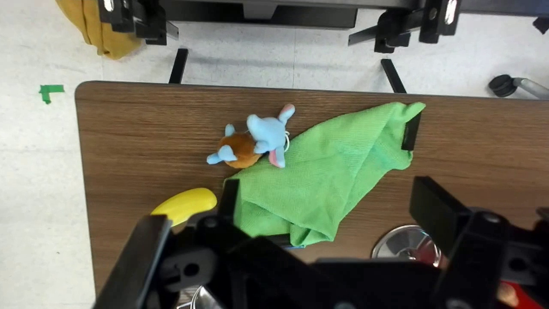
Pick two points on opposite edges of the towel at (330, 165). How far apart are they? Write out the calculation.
Actual size ≈ 11.4 cm
Edges: (308, 129), (355, 206)
Size in the image = √((355 − 308)² + (206 − 129)²) = 90 px
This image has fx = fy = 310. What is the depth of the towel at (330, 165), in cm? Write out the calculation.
Distance = focal length × actual size ÷ size in the image = 310 × 11.4 ÷ 90 = 39.3 cm
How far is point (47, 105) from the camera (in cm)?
101.5
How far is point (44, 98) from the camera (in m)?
1.008
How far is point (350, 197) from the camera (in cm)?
38.9
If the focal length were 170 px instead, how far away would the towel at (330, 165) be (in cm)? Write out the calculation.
Distance = focal length × actual size ÷ size in the image = 170 × 11.4 ÷ 90 = 21.5 cm
